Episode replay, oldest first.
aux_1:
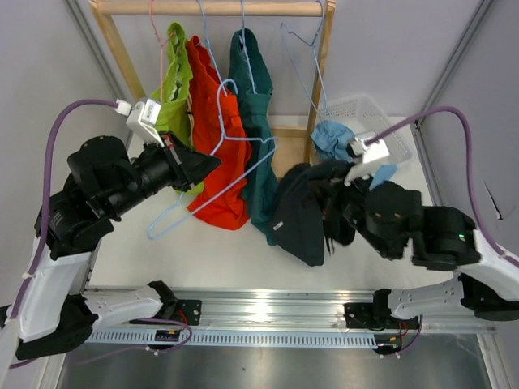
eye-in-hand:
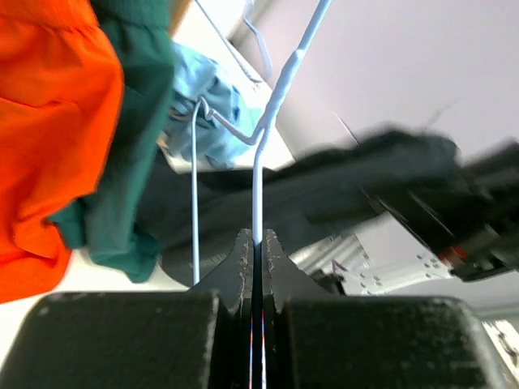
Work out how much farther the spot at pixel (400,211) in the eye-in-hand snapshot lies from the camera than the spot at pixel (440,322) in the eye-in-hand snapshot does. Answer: 10.4 in
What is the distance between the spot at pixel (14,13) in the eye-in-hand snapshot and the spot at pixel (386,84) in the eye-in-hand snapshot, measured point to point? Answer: 29.2 in
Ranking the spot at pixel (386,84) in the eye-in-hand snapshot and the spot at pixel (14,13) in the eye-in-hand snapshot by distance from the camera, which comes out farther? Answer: the spot at pixel (386,84) in the eye-in-hand snapshot
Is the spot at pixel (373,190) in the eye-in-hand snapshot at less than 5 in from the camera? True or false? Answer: false
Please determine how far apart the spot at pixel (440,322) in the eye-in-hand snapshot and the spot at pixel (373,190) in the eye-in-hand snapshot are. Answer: 11.0 in
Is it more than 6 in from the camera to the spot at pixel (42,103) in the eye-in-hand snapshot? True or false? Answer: true
